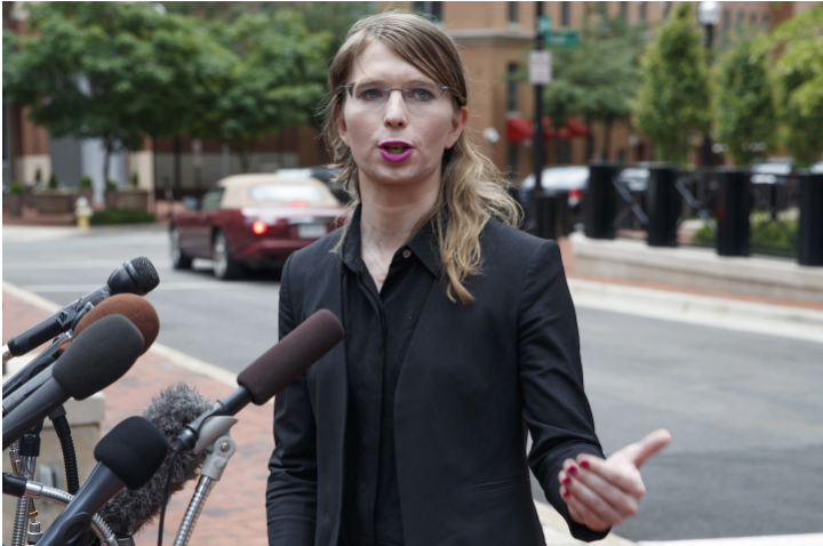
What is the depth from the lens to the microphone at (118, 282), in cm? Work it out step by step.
Opposite edges: (5, 347), (156, 271)
Real size parallel to the image plane ≈ 29.9 cm
Size in the image = √((156 − 5)² + (347 − 271)²) = 169 px
Focal length ≈ 1110 px
Distance from the camera = focal length × real size / size in the image = 1110 × 29.9 / 169 = 196.4 cm
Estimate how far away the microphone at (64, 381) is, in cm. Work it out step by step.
Opposite edges: (2, 447), (140, 331)
Real size parallel to the image plane ≈ 22.2 cm
Size in the image = √((140 − 2)² + (447 − 331)²) = 180 px
Distance from the camera = focal length × real size / size in the image = 1110 × 22.2 / 180 = 136.9 cm
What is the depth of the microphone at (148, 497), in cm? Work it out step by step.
Opposite edges: (194, 388), (130, 534)
Real size parallel to the image plane ≈ 32.1 cm
Size in the image = √((194 − 130)² + (534 − 388)²) = 159 px
Distance from the camera = focal length × real size / size in the image = 1110 × 32.1 / 159 = 224.1 cm
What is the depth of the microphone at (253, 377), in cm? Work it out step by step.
Opposite edges: (175, 449), (338, 319)
Real size parallel to the image plane ≈ 28.5 cm
Size in the image = √((338 − 175)² + (449 − 319)²) = 208 px
Distance from the camera = focal length × real size / size in the image = 1110 × 28.5 / 208 = 152.1 cm
